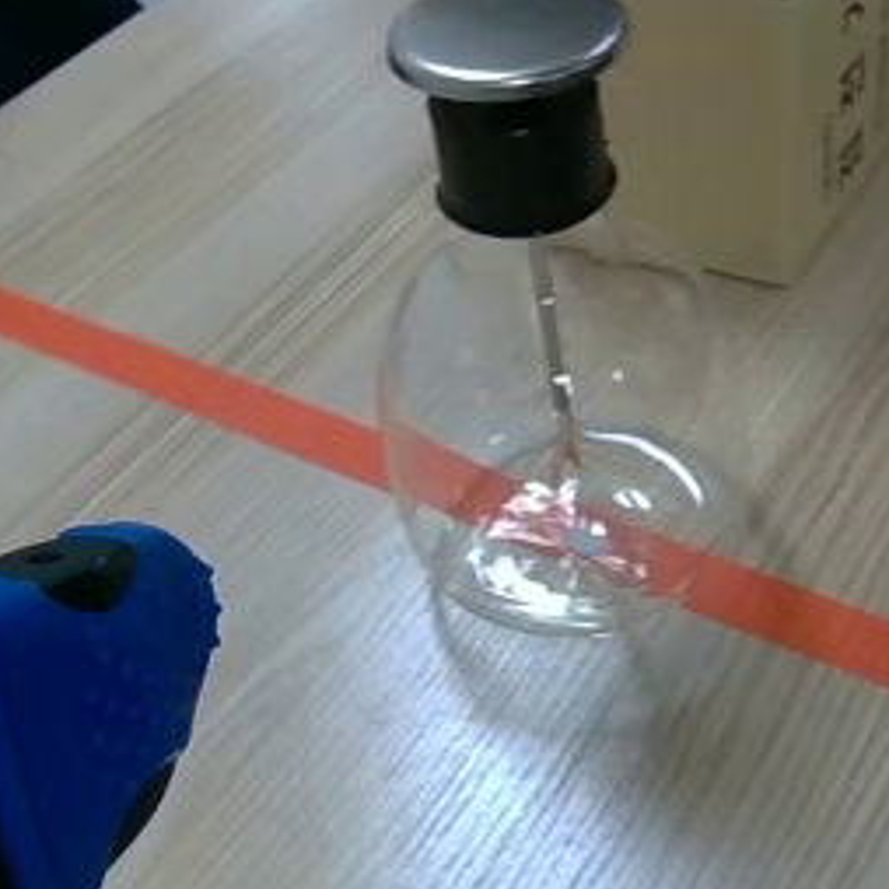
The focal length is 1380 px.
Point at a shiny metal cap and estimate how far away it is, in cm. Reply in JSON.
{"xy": [505, 36], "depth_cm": 27.3}
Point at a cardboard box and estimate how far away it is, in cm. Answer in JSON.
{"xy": [799, 1], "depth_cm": 38.3}
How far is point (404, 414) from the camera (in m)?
0.331
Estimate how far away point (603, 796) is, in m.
0.333
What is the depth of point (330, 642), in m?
0.372
